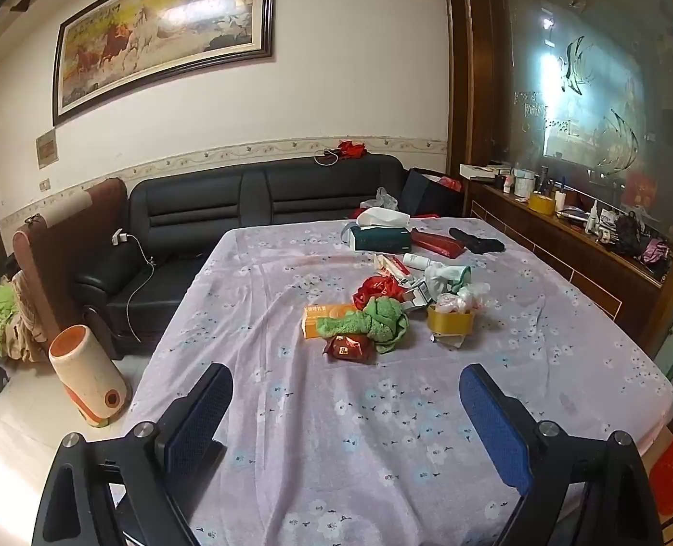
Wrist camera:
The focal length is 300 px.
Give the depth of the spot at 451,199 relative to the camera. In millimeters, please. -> 1507 mm.
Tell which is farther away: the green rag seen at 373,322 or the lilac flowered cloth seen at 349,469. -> The green rag.
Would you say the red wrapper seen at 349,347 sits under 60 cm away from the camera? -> Yes.
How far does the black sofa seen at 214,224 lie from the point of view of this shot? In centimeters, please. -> 163.8 cm.
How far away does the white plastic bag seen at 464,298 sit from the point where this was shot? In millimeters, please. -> 412 mm.
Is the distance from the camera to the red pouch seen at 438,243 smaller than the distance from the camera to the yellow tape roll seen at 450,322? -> No.
